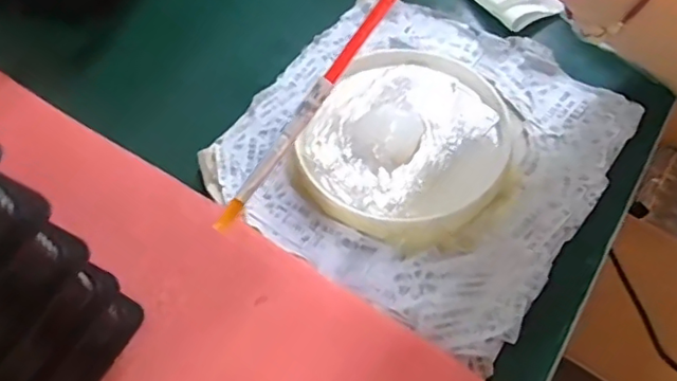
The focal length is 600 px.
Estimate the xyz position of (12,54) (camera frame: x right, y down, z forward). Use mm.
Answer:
(-231, -96, 426)

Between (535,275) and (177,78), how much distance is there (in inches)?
12.82

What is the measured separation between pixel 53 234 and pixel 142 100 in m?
0.259

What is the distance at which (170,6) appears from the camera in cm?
47.6

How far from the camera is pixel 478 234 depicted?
1.045 feet

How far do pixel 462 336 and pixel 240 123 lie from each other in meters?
0.181

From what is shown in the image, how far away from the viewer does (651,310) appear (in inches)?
28.88

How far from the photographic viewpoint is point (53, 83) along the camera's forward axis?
0.447m

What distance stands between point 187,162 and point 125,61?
0.092 meters

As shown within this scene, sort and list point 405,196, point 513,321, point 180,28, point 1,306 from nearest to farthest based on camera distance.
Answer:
point 1,306 → point 513,321 → point 405,196 → point 180,28

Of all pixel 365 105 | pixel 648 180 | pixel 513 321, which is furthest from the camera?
pixel 648 180

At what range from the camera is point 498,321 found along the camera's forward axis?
0.290 meters

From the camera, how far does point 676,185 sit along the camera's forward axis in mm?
875

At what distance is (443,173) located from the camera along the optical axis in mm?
325

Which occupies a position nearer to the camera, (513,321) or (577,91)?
(513,321)

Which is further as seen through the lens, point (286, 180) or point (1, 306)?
point (286, 180)

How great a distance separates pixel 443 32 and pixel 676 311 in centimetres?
53.5

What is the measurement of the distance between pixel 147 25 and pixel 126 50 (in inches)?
1.01

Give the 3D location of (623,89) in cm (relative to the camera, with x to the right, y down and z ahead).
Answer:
(17.4, -6.2, 36.7)

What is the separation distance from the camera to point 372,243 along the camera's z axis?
0.318m

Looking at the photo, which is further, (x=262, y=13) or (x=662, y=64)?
(x=262, y=13)

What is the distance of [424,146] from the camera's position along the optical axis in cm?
33.8

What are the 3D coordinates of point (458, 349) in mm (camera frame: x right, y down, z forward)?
(57, 75, 283)
